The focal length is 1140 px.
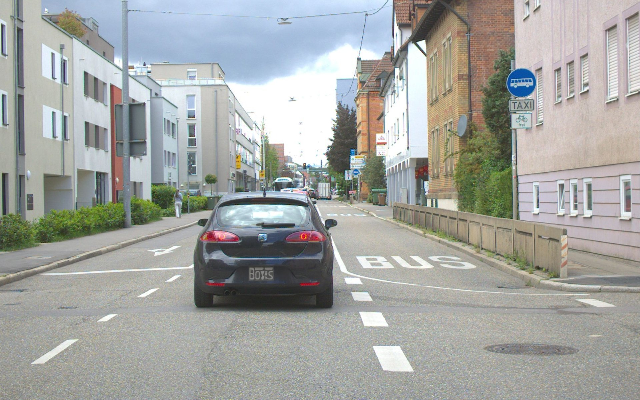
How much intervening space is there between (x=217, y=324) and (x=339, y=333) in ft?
4.54

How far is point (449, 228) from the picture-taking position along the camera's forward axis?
34818 mm

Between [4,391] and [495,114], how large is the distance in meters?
29.6

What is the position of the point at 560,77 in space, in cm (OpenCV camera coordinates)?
(567, -275, 2670)

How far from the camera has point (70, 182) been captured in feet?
196

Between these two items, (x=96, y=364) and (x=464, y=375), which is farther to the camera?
(x=96, y=364)

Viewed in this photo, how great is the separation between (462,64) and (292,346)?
34.9 m

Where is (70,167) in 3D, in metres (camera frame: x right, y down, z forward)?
(-12.27, -1.38, 56.59)

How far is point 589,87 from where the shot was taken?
24.0m

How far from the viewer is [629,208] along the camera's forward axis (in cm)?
2097

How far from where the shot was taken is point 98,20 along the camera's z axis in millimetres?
72694

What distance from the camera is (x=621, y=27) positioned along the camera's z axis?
21.3 m

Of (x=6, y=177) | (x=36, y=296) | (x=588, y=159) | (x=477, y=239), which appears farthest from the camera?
(x=6, y=177)

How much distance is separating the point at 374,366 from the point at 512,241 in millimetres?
14096

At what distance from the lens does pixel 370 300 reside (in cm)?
1560

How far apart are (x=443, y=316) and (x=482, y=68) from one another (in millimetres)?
30295

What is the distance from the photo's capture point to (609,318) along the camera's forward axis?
1344 cm

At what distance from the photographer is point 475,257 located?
85.9ft

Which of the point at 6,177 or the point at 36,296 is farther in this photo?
the point at 6,177

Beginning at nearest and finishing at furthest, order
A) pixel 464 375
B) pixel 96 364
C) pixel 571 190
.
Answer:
pixel 464 375, pixel 96 364, pixel 571 190

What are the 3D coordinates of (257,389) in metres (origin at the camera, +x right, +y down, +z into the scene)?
(-0.46, 1.46, 8.66)

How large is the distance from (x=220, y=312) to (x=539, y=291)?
21.1 feet

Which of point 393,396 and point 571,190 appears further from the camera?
point 571,190
